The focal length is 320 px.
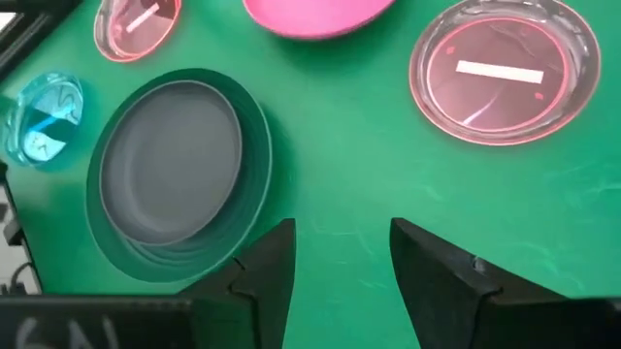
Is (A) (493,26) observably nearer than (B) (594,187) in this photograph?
No

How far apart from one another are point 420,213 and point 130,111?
1.161ft

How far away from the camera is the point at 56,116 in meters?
0.47

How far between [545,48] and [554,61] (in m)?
0.01

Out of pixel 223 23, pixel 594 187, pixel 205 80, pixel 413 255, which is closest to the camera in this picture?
pixel 413 255

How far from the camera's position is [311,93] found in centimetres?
35.4

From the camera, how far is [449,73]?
31.0 cm

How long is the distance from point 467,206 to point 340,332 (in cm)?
16.2

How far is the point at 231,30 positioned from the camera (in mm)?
408

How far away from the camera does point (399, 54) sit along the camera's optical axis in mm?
333

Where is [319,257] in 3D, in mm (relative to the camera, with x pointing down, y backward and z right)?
(79, -312, 8)

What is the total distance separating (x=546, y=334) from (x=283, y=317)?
60 millimetres

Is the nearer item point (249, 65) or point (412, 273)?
point (412, 273)

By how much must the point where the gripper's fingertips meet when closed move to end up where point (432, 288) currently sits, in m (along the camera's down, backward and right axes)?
(0.009, 0.031, 0.019)

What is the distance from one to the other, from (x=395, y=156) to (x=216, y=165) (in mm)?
191

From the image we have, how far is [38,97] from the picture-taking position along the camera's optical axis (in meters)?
0.48

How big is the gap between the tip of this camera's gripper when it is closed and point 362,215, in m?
0.20

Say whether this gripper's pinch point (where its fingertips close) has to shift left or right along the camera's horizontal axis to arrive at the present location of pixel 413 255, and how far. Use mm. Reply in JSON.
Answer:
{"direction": "right", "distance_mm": 18}

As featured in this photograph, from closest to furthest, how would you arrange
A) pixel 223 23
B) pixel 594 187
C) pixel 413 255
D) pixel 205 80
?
pixel 413 255, pixel 594 187, pixel 205 80, pixel 223 23

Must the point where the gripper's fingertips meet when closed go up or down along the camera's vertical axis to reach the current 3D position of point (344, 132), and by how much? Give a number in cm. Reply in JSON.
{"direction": "up", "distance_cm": 6.5}

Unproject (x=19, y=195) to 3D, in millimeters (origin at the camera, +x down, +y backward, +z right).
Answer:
(27, -458, -425)

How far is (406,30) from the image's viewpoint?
0.34 metres

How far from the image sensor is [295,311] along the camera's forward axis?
30.8 centimetres

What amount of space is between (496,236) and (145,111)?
0.40 meters

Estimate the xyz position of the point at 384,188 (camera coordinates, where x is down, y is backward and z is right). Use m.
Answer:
(0.011, -0.308, 0.071)

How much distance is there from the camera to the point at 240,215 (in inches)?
12.61

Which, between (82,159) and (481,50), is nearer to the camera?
(481,50)
